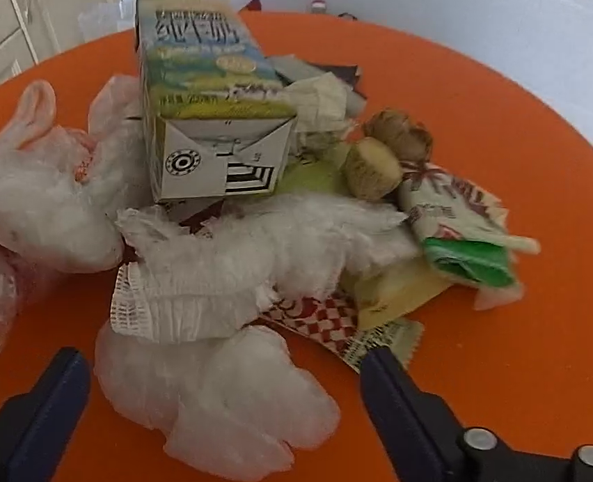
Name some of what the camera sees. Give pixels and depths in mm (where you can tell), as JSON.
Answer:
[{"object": "clear crumpled plastic wad", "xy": [225, 407]}, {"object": "round orange table", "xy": [545, 407], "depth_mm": 157}, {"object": "milk carton", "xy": [211, 94], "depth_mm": 135}]

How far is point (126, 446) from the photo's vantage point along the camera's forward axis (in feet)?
0.461

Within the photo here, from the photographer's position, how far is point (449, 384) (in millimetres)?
162

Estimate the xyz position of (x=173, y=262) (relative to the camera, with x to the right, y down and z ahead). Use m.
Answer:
(-0.039, 0.007, 0.132)

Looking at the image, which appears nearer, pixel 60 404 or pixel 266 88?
pixel 60 404

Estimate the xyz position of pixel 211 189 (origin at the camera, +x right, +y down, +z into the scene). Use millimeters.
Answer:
(-30, -18, 150)

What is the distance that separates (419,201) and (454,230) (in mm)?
20

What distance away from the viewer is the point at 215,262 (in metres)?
0.138

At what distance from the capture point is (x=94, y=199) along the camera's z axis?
143 mm

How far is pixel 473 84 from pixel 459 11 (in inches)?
32.58

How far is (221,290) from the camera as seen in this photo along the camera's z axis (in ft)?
0.446

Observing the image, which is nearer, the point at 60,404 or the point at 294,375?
the point at 60,404

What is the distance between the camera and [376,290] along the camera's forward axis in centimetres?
16.5

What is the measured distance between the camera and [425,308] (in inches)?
7.15

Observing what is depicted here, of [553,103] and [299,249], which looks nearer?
[299,249]

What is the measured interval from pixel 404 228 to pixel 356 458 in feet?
0.299

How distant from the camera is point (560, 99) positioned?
3.355 feet

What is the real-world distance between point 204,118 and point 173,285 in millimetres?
54
